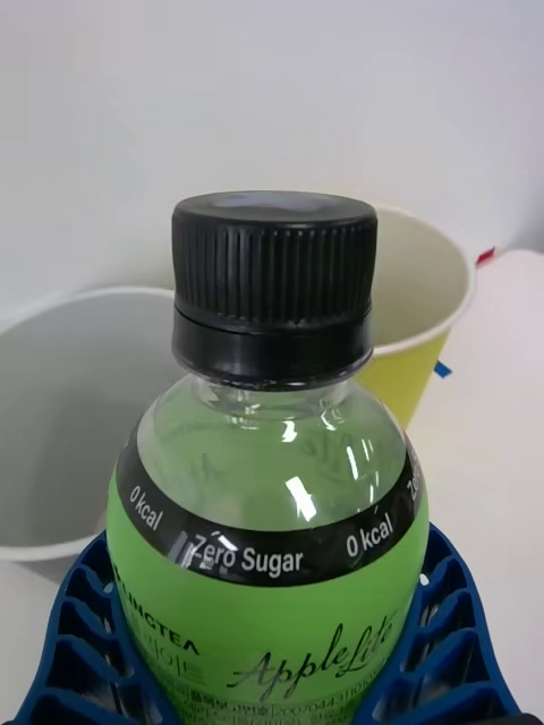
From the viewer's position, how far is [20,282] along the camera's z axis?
1.040 feet

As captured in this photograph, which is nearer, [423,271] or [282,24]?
[282,24]

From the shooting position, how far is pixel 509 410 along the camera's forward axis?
1.756 ft

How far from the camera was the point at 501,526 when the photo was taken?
0.435 meters

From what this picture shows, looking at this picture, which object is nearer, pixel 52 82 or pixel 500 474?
pixel 52 82

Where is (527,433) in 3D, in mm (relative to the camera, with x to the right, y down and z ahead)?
(296, 79, 510)

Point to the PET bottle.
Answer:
(270,532)

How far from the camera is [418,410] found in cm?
54.2

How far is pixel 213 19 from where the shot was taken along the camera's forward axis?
29.7 cm

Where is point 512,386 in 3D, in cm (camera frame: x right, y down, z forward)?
(30.7, 2.8, 56.1)

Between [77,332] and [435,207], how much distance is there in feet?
1.457

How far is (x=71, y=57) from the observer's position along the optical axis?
0.262 metres

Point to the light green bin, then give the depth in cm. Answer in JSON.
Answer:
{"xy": [441, 327], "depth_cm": 30.1}

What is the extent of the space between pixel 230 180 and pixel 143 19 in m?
0.122

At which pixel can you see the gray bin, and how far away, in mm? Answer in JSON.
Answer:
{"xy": [53, 454], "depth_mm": 387}

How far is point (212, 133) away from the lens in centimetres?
33.7

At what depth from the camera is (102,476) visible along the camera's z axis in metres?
0.439

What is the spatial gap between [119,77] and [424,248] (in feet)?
0.898

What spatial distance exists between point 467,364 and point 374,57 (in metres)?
0.380

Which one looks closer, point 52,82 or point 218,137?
point 52,82
